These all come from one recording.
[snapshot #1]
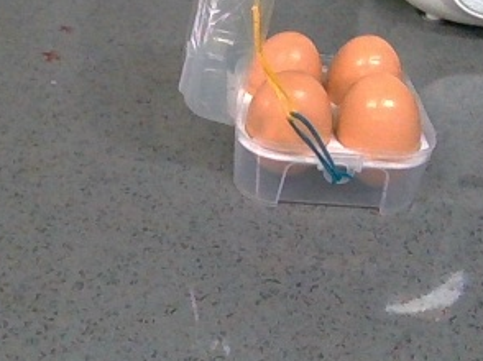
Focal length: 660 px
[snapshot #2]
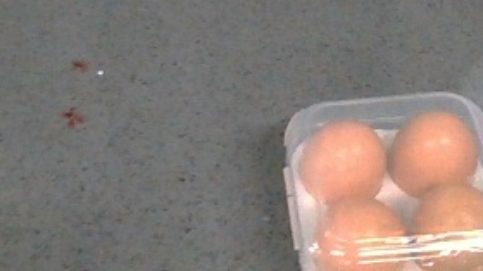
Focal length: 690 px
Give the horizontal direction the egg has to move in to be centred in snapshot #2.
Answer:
left
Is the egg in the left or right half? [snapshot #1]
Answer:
right
